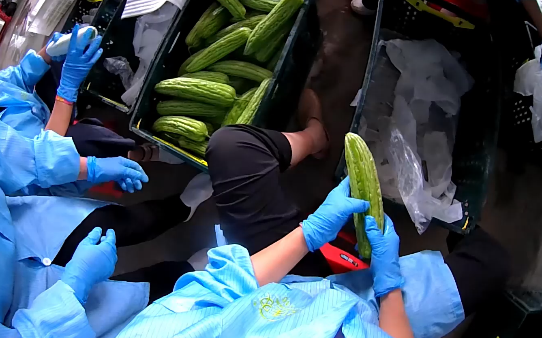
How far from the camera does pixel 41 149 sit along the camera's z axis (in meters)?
0.351

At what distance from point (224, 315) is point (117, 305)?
425 millimetres

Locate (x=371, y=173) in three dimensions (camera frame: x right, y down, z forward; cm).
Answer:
(19.1, 1.0, 44.7)

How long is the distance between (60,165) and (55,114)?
0.622 feet

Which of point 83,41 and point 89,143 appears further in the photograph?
point 89,143

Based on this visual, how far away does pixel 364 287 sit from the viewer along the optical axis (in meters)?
0.463

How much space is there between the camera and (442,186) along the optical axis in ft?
2.087

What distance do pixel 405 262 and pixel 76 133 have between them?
2.841 feet

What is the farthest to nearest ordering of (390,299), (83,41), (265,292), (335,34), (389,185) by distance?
(335,34), (389,185), (83,41), (390,299), (265,292)

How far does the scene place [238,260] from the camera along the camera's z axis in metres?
0.396

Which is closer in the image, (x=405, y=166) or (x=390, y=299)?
(x=390, y=299)

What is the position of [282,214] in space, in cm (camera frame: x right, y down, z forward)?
(2.2, 8.4, 46.6)

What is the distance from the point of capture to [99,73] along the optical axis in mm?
854

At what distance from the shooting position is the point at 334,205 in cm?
43.0

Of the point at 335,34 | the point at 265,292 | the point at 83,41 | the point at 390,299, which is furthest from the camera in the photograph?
the point at 335,34

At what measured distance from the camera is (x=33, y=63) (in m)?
0.516

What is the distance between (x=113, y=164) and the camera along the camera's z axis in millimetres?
486

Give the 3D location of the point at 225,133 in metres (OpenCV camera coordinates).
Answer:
(-0.083, -0.066, 0.450)

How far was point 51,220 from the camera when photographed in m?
0.405

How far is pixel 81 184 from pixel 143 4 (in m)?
0.717

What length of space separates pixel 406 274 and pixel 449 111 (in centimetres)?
59.1

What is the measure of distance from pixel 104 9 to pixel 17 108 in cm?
73.9

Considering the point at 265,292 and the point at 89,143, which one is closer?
the point at 265,292
